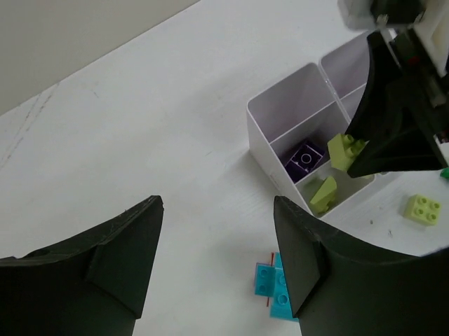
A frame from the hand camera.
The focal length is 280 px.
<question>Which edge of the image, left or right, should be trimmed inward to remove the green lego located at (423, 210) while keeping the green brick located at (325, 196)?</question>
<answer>right</answer>
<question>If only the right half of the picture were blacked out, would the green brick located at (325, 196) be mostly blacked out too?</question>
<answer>yes</answer>
